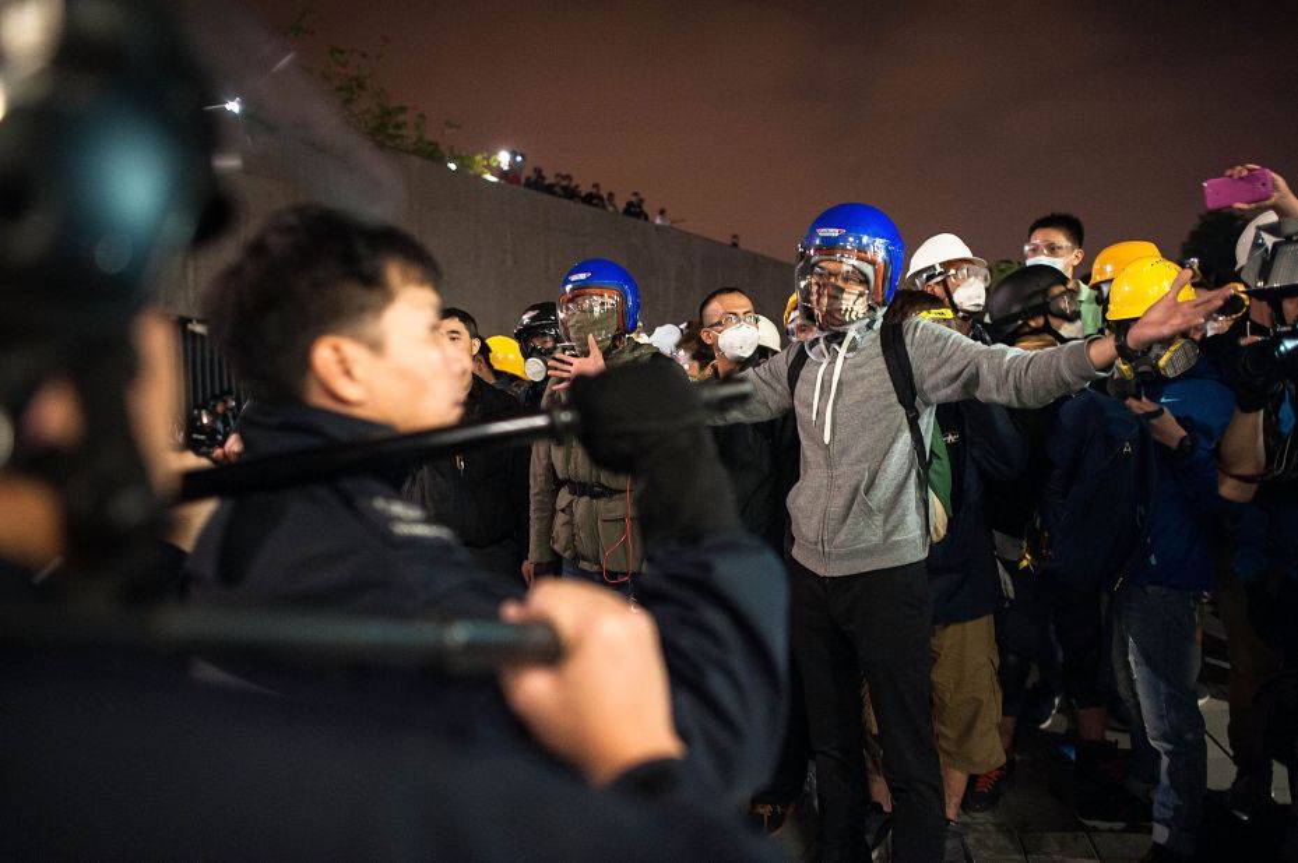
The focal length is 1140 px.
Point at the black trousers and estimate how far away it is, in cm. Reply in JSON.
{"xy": [899, 701], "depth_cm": 280.9}
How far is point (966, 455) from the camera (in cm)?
326.0
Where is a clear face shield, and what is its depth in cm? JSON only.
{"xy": [840, 289], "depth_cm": 302.3}
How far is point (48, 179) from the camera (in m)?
1.03
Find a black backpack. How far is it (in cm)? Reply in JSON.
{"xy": [903, 397], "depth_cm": 284.6}
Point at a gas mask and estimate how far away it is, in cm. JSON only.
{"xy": [1160, 360], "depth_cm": 318.6}
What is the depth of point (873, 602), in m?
2.83
